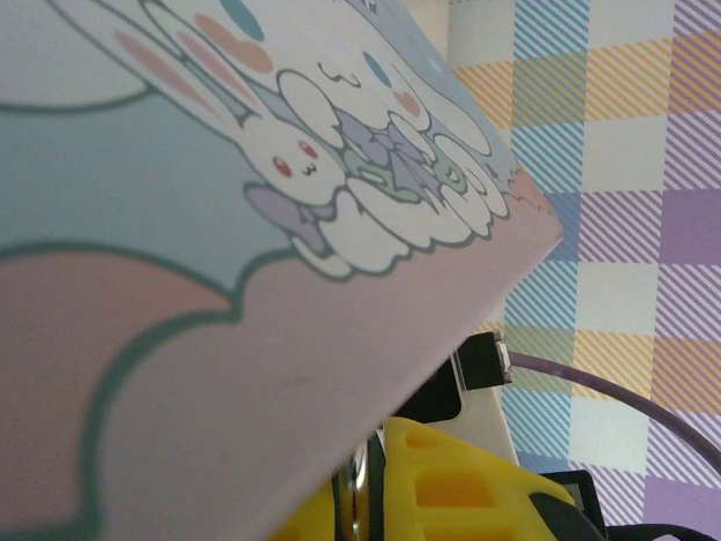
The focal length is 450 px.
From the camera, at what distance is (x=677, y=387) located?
0.543 metres

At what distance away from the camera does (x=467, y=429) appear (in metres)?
0.187

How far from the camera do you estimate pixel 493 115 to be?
0.614 m

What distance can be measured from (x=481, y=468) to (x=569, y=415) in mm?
604

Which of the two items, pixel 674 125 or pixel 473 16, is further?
pixel 473 16

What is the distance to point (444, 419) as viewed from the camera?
18.3 centimetres

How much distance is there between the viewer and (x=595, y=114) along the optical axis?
0.565 m

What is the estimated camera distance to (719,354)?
0.525 meters

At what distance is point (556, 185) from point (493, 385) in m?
0.473

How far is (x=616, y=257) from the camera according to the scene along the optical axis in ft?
1.847

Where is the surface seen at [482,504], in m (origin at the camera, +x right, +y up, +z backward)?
(0.017, -0.033, -0.063)

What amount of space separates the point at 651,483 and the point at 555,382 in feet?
0.528

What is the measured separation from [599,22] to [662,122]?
0.147 metres

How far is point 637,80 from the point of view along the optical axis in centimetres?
54.5

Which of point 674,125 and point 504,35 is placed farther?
point 504,35

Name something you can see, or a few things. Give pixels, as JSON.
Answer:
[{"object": "tin", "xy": [223, 226]}]

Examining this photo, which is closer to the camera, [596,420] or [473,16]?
[596,420]

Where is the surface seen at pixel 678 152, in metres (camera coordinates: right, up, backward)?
(0.374, 0.138, -0.532)
